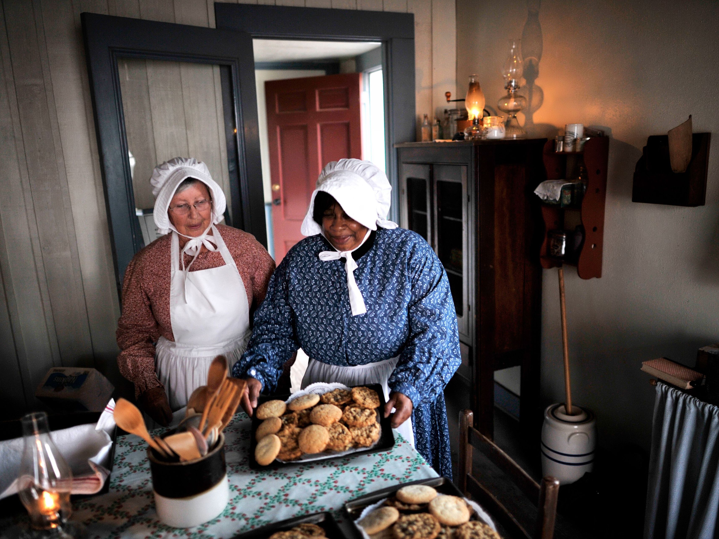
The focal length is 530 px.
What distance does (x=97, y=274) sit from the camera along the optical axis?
114 inches

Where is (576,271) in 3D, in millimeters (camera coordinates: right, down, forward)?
(1150, 9, 2765)

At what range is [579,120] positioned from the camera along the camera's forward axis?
8.61 feet

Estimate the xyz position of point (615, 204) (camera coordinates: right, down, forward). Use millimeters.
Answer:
(1218, -307, 2473)

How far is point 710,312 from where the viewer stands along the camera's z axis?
2070mm

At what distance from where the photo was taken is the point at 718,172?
198cm

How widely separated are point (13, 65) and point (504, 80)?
2.58 meters

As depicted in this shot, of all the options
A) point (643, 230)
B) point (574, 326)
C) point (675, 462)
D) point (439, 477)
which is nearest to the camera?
point (439, 477)

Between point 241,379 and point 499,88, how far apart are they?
2.50 meters

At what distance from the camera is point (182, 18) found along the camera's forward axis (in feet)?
9.53

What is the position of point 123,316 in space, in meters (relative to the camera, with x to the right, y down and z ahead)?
(-0.88, 0.18, 1.99)

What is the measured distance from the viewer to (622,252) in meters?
2.47

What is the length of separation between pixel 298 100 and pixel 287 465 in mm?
4201

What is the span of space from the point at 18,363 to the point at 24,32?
165 centimetres

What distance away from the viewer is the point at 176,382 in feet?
6.47

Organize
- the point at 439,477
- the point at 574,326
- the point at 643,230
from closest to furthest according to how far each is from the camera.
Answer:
the point at 439,477 < the point at 643,230 < the point at 574,326

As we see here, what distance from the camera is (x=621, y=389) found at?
2.54 m

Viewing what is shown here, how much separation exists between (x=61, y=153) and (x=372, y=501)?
2510 mm

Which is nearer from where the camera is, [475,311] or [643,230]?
[643,230]

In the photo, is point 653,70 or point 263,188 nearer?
point 653,70

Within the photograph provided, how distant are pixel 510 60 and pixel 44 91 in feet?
8.01

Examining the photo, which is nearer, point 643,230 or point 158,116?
point 643,230

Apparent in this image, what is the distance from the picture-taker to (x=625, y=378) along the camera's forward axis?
251 centimetres
